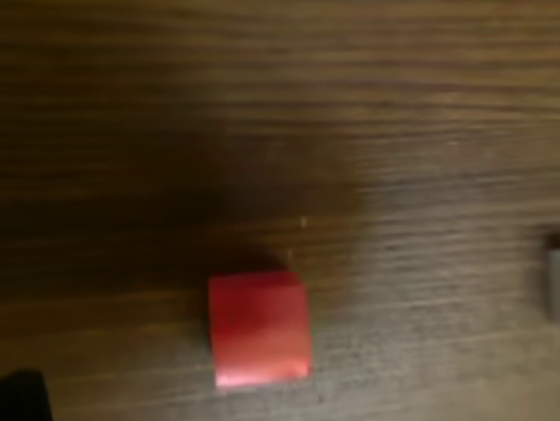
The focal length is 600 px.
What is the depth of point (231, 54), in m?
0.187
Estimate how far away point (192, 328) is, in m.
0.185
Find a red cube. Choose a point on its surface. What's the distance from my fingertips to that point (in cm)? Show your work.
Where the fingertips would meet: pixel (335, 409), depth ≈ 9.7 cm
Red cube: pixel (257, 328), depth ≈ 16.4 cm
Ahead = object depth − fingertip depth = 16.4 − 9.7 = 6.7 cm
Right of the fingertips ≈ -2.1 cm
Down from the fingertips ≈ 0.3 cm
Distance = √(ahead² + right² + down²) = √(6.7² + (-2.1)² + 0.3²) = 7.0 cm
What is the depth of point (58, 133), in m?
0.177
